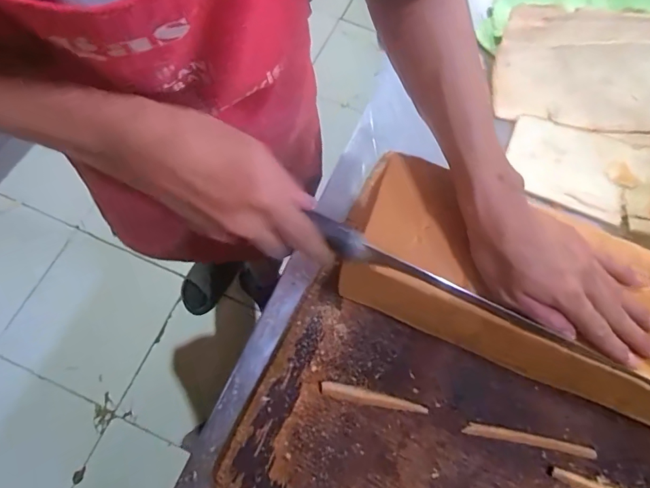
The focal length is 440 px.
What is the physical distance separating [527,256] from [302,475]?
28.6 cm

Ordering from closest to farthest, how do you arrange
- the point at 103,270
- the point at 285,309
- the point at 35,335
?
the point at 285,309 → the point at 35,335 → the point at 103,270

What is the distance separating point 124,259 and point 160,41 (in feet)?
4.546

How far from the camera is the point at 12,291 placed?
130.1 centimetres

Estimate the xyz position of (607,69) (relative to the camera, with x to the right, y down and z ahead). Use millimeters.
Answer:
(372, -231, 559)

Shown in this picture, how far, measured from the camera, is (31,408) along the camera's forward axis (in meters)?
1.405

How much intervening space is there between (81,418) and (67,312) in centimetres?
42.9

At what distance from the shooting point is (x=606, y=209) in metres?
0.556

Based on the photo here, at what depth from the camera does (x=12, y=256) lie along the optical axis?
4.473 ft

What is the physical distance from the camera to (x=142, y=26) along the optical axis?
8.12 inches

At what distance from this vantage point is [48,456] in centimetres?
134.1

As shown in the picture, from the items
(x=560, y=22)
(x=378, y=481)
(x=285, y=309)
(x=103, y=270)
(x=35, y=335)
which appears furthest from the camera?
(x=103, y=270)

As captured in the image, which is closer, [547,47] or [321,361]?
[321,361]

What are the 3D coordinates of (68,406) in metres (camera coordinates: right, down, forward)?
(-0.847, 0.529, 1.487)

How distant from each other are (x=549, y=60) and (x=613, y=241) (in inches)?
12.79

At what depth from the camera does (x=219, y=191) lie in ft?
0.897

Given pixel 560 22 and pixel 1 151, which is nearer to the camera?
pixel 560 22

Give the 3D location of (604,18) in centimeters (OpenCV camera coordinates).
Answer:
(37.2, -30.1, 55.8)

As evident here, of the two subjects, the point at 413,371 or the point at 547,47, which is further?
the point at 547,47

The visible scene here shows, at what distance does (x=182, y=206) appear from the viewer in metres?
0.289

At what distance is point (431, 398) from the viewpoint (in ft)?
1.511

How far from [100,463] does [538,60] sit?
56.92 inches

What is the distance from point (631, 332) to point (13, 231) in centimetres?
161.7
